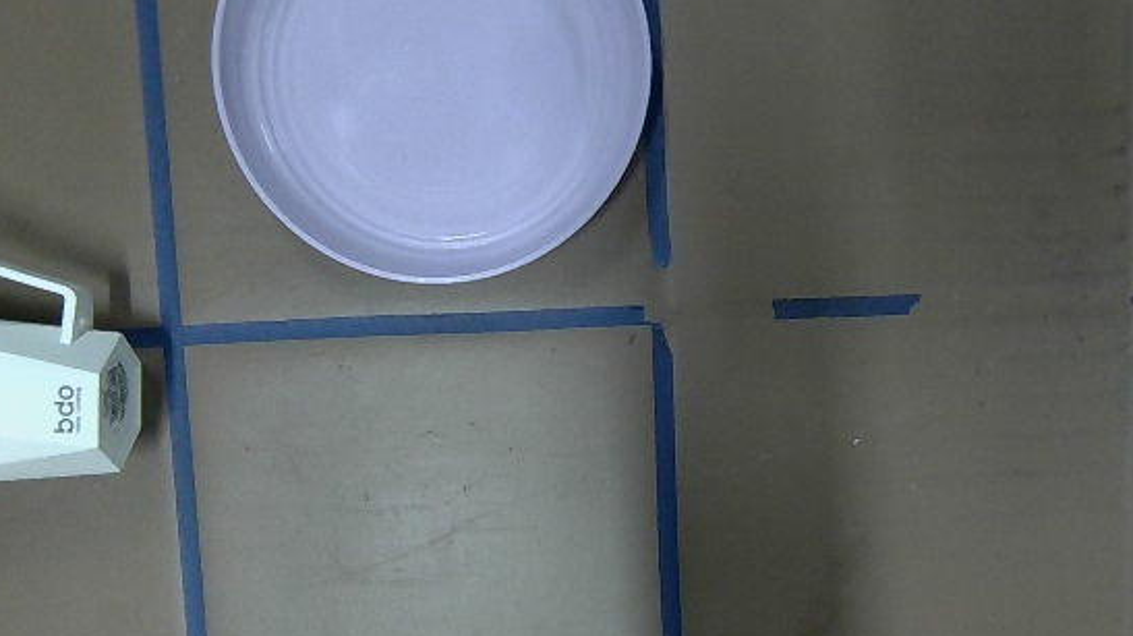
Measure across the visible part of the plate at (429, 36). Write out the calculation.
Actual size ≈ 20.0 cm
Edges: (214, 67), (649, 67)
Size in pixels = 649 − 214 = 435 px
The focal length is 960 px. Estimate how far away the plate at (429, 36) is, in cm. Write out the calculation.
Depth = focal length × actual size ÷ size in pixels = 960 × 20.0 ÷ 435 = 44.1 cm
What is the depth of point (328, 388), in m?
0.48
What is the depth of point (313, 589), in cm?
48.5
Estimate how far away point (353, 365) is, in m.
0.47
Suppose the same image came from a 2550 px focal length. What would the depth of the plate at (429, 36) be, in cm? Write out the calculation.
Depth = focal length × actual size ÷ size in pixels = 2550 × 20.0 ÷ 435 = 117.2 cm
